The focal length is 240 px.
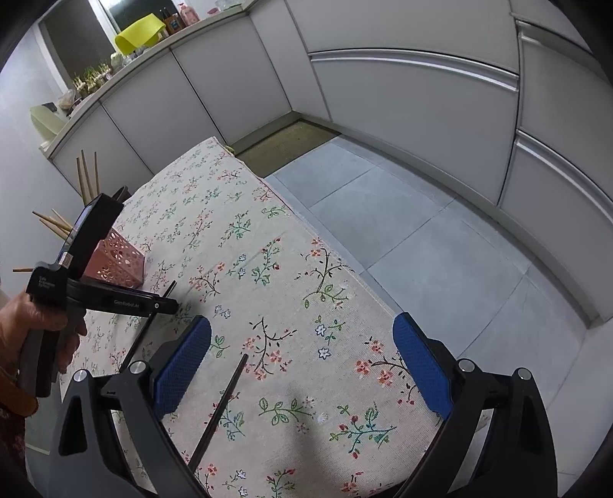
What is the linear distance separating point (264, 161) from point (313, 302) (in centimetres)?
94.8

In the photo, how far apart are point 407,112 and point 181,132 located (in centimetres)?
96.3

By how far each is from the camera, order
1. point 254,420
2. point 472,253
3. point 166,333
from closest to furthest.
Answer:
point 254,420 → point 166,333 → point 472,253

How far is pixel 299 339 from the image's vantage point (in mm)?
173

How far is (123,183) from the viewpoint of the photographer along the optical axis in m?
0.88

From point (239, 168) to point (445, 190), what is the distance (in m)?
0.57

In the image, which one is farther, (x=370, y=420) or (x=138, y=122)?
(x=138, y=122)

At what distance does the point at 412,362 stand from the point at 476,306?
0.45 m

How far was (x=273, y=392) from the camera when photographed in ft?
0.51

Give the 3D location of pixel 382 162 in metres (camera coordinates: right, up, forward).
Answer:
(0.272, 0.313, 0.739)

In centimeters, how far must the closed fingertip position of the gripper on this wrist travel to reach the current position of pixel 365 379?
6.4

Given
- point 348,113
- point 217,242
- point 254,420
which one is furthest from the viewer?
point 348,113

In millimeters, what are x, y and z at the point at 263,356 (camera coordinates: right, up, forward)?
(-32, -82, 175)

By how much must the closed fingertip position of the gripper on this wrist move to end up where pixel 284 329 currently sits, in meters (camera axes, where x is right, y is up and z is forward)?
(-0.016, -0.025, 0.054)

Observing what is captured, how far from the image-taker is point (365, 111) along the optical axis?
0.64m

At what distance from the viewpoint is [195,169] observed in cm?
45.7

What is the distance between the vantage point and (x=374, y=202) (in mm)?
648

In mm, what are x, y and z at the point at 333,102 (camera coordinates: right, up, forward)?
(112, 563, 746)

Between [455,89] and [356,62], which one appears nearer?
[455,89]

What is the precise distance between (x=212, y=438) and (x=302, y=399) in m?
0.09

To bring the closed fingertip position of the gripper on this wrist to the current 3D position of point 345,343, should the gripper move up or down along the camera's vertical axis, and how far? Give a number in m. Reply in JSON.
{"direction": "down", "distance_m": 0.028}

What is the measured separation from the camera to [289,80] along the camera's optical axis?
875mm

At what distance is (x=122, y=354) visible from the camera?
0.23 m

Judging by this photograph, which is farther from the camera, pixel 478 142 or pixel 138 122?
pixel 138 122

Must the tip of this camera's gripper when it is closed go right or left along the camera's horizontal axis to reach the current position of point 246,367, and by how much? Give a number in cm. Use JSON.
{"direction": "left", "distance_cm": 4.8}

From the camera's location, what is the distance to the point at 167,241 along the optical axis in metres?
0.33

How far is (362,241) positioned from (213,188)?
0.38 metres
